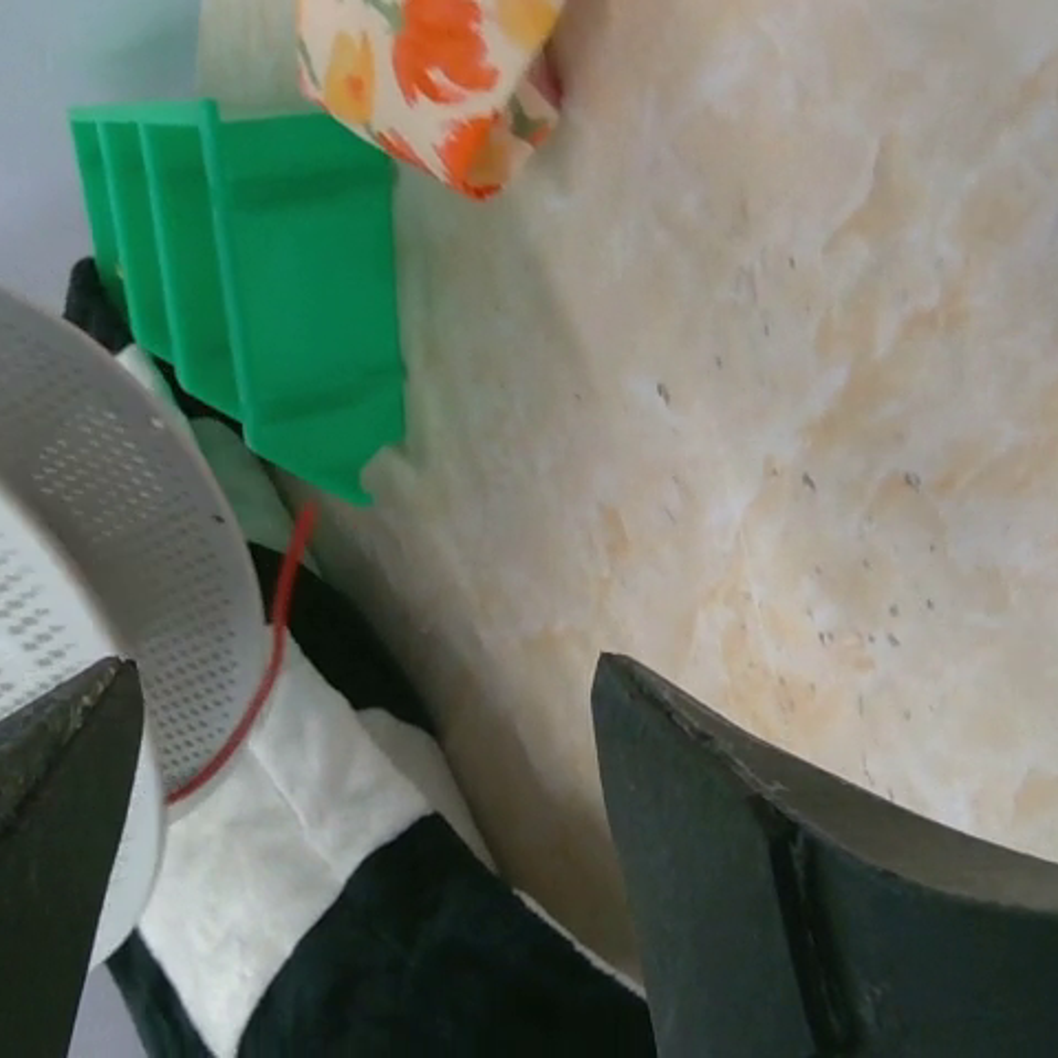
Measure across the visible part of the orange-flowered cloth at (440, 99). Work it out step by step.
True size ~ 7.9 cm
Endpoints: (309, 99), (558, 99)
Size in pixels = 558 - 309 = 249 px
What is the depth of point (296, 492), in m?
0.64
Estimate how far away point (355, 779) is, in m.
0.40
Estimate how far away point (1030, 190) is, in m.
0.17
